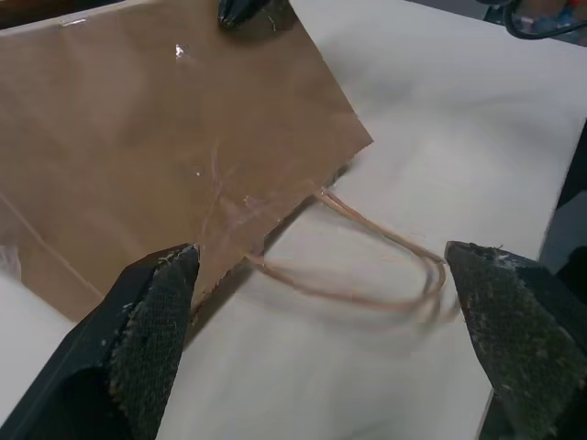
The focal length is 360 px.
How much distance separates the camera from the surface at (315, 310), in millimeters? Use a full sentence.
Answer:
The surface at (315, 310) has a depth from the camera of 179 mm.
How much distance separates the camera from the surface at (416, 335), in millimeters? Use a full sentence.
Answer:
The surface at (416, 335) has a depth from the camera of 174 mm.
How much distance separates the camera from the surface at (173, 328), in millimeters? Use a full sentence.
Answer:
The surface at (173, 328) has a depth from the camera of 81 mm.
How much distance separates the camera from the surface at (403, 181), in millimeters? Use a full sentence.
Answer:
The surface at (403, 181) has a depth from the camera of 254 mm.
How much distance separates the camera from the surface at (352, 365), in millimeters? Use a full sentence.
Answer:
The surface at (352, 365) has a depth from the camera of 162 mm.
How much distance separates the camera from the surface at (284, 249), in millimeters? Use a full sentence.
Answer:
The surface at (284, 249) has a depth from the camera of 202 mm.
